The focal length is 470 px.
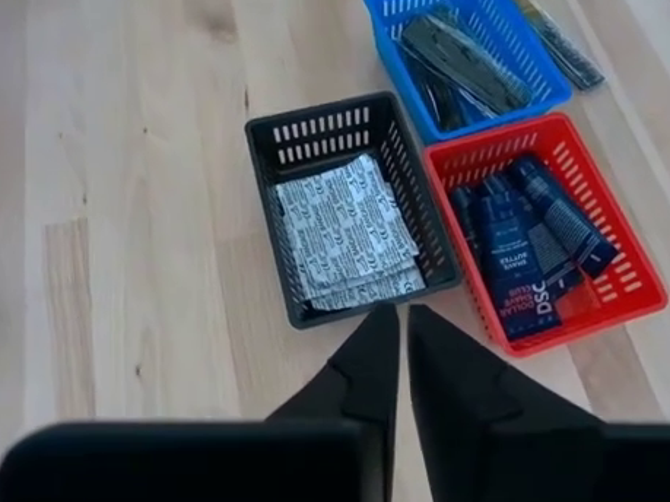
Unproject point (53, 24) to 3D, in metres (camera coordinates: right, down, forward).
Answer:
(-0.260, -0.210, 0.446)

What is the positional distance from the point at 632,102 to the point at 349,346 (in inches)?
17.33

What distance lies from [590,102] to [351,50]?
219 millimetres

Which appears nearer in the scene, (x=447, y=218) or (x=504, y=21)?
(x=447, y=218)

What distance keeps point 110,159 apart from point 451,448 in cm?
39.2

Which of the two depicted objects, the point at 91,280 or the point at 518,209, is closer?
the point at 518,209

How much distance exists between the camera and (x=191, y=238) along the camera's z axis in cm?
36.7

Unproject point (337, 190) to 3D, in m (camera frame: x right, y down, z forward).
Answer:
(0.003, -0.046, 0.361)

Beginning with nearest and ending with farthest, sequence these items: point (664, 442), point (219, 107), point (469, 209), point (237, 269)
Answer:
1. point (664, 442)
2. point (469, 209)
3. point (237, 269)
4. point (219, 107)

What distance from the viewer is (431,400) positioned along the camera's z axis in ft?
0.28

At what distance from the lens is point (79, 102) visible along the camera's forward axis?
1.357ft

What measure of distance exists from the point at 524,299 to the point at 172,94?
0.33 meters

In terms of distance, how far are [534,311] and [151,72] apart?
0.38 metres

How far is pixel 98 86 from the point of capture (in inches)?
16.51

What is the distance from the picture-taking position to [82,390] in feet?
1.08

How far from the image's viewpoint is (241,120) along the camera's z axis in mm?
403

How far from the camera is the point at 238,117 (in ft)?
1.33

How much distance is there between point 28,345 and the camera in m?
0.34

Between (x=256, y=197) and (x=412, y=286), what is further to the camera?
(x=256, y=197)

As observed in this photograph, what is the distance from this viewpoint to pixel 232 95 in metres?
0.41

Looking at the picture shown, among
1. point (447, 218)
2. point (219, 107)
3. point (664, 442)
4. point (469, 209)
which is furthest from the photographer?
point (219, 107)

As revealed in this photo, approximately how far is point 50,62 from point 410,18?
32.2 centimetres

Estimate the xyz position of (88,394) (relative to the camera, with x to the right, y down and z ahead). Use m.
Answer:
(-0.167, 0.097, 0.329)
